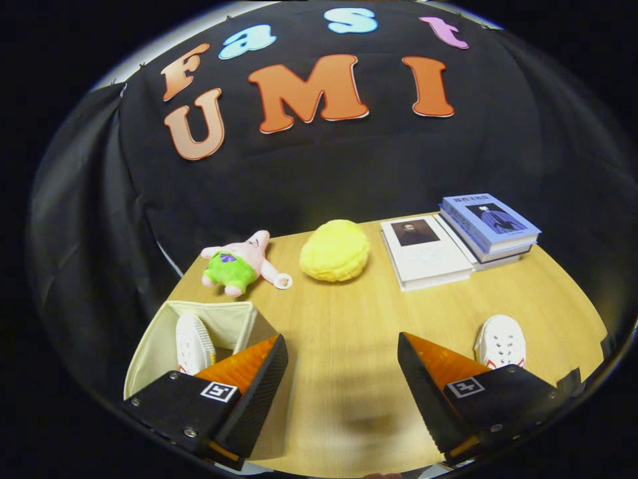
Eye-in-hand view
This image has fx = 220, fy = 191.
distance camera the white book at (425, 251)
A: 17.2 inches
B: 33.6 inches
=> A
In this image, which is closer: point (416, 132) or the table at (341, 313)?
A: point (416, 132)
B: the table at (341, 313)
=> B
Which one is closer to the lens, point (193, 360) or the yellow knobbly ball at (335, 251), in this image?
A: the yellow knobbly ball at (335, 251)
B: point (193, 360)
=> B
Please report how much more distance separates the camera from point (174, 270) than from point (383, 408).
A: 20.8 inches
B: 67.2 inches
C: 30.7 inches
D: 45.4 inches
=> C
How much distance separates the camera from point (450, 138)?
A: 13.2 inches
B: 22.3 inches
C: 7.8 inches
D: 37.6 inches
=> B
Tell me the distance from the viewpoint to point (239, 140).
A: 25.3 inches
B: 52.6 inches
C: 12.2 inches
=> A
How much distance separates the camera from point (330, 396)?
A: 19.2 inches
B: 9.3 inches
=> B
